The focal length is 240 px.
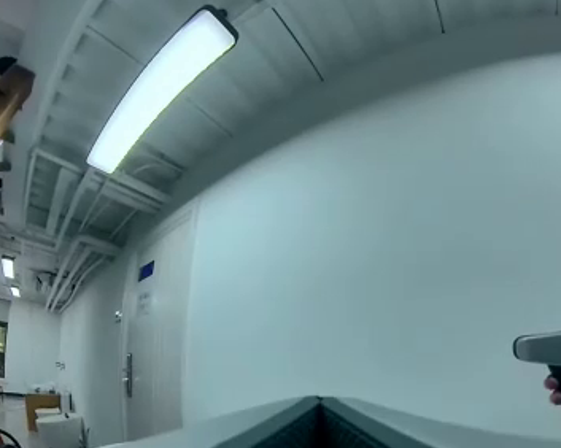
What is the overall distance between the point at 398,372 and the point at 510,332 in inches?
12.74

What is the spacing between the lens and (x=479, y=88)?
71.0 cm

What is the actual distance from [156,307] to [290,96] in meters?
1.550

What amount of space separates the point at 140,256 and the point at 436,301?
2.101 m

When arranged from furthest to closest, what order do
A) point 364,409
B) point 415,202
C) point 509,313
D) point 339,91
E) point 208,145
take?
point 208,145 → point 339,91 → point 415,202 → point 509,313 → point 364,409

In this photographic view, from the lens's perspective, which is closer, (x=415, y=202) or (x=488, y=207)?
(x=488, y=207)

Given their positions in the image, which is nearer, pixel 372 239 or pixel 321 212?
pixel 372 239

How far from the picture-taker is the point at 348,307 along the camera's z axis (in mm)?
695

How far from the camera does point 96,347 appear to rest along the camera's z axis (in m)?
2.135

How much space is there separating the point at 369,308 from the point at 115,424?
2.375 metres

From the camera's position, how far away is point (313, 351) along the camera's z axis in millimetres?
702

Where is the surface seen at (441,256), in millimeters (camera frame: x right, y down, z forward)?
(453, 77, 586)

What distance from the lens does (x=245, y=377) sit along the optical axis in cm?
82.5

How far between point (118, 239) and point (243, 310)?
2.164 meters

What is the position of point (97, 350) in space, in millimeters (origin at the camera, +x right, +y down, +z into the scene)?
(-2019, 1227, 2068)

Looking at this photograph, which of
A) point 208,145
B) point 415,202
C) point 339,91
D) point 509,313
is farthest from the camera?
point 208,145

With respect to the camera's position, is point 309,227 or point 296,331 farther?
point 309,227

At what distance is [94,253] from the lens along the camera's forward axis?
2465 millimetres

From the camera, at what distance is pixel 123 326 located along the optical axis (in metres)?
1.716

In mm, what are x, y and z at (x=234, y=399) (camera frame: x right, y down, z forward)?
(-212, 702, 815)

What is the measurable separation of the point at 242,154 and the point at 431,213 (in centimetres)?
110.8

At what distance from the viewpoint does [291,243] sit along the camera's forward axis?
0.943m

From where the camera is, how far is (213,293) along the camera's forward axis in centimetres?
112.6
